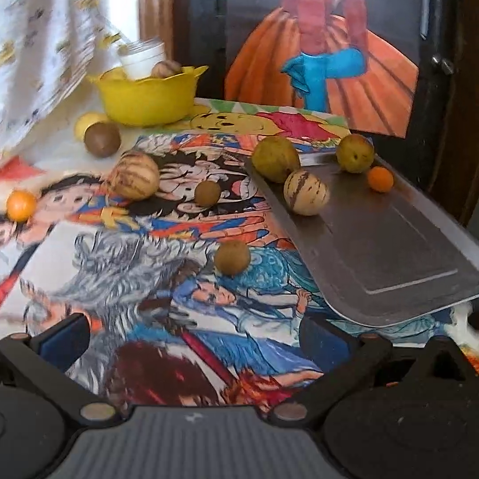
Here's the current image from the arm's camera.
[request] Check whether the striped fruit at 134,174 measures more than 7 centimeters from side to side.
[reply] no
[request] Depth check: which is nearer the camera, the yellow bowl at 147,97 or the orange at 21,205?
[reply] orange
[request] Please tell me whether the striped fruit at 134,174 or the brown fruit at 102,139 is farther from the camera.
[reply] brown fruit
